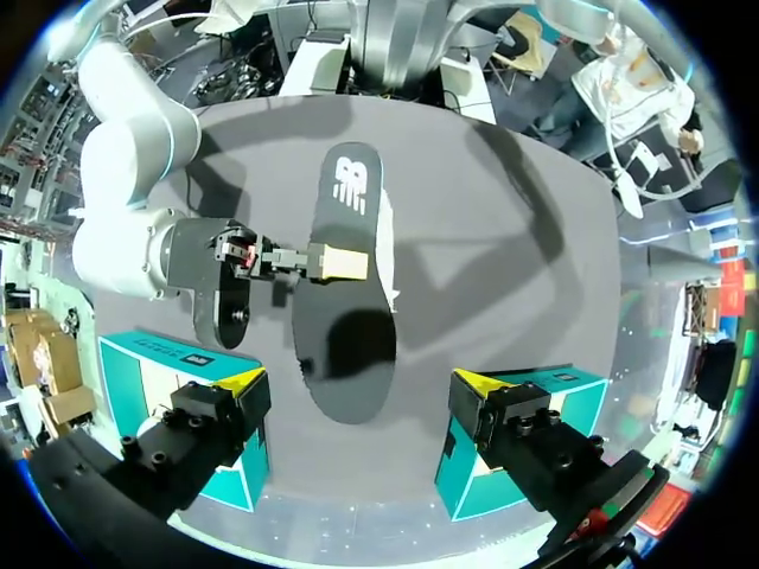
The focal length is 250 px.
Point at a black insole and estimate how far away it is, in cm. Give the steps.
Position in the image: (344, 328)
Edges: (296, 288), (379, 281)
Span in pixels = √((379 − 296)² + (288 − 281)²) = 83 px
Real span ≈ 7.2 cm
Depth = focal length × real span / span in pixels = 250 × 7.2 / 83 = 21.7 cm
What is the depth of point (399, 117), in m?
0.483
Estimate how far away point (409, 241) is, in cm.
47.2
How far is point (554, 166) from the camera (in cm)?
51.3
